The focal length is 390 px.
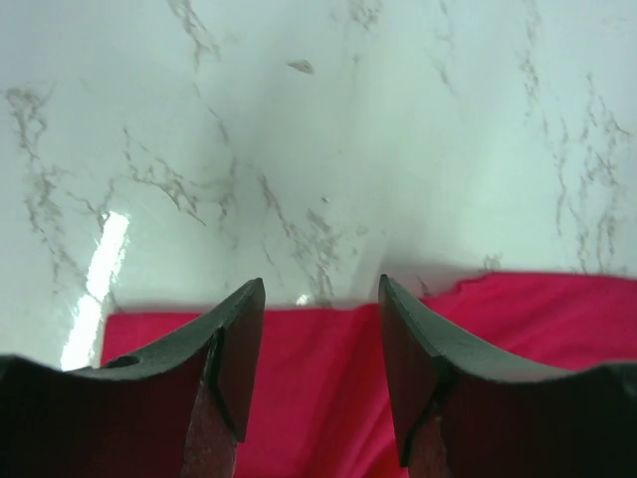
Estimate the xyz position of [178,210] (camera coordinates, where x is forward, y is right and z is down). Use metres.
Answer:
(0.170, -0.064, -0.013)

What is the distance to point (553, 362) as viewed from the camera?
0.246m

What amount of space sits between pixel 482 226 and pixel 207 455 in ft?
0.623

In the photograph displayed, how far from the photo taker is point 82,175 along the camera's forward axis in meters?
0.157

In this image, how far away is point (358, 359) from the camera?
0.206 metres

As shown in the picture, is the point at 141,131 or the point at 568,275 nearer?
the point at 141,131

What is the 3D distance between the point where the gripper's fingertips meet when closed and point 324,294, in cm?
4.8

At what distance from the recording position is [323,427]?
205mm

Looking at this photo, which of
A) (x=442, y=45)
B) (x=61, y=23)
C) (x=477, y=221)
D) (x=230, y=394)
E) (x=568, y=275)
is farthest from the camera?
(x=568, y=275)

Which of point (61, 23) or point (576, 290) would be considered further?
point (576, 290)

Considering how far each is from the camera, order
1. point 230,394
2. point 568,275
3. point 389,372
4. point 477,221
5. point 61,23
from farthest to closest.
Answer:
point 568,275 > point 477,221 > point 61,23 > point 389,372 > point 230,394

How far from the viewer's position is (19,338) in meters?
0.158

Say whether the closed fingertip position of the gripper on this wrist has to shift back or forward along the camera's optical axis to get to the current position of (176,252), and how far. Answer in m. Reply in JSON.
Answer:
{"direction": "forward", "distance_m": 0.023}

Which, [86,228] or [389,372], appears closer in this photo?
[389,372]

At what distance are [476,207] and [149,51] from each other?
0.585ft

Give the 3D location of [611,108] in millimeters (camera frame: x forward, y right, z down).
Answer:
(241, 180, -83)

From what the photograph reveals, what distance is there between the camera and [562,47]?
223 millimetres

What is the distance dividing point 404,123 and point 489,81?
57 millimetres

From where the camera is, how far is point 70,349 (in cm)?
16.4

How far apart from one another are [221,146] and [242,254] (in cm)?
4.9

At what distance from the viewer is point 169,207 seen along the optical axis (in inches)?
6.66

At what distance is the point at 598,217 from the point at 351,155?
176 mm

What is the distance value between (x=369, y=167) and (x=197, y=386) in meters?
0.146

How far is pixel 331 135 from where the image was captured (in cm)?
18.7

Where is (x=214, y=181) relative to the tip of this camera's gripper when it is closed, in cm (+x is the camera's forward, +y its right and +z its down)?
(2.4, -4.7, -4.5)

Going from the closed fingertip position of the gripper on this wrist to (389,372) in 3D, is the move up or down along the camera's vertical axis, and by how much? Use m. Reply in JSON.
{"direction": "down", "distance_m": 0.024}

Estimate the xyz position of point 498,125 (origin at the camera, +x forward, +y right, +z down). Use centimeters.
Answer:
(21.6, 9.7, -6.4)
